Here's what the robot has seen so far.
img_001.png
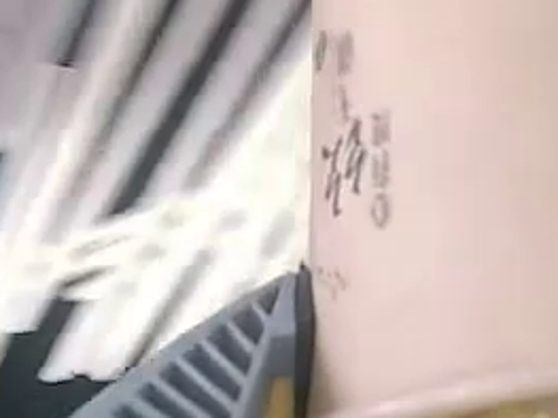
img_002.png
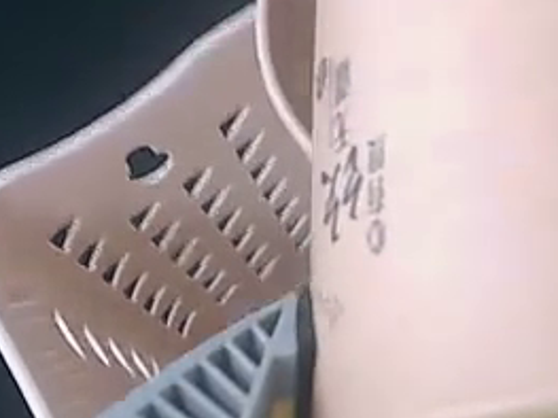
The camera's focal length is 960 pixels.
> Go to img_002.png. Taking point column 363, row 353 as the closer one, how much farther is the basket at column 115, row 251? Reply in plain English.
It's 13.0 cm farther away.
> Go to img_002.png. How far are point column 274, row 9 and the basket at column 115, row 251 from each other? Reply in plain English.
approx 8.4 cm
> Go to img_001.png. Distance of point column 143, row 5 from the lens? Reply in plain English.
It's roughly 32.4 cm from the lens.
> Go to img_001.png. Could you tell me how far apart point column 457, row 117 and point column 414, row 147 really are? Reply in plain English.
Looks like 0.6 cm.
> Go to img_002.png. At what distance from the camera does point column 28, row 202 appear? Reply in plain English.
It's about 20.7 cm away.
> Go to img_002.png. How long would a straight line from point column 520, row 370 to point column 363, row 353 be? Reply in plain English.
2.1 cm
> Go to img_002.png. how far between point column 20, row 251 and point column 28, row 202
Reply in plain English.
About 1.1 cm.
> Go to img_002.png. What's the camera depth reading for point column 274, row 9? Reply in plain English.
The camera is 17.8 cm from point column 274, row 9.
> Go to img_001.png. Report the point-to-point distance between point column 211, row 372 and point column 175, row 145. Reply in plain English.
21.5 cm
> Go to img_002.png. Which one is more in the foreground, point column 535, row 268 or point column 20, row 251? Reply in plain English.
Looks like point column 535, row 268.
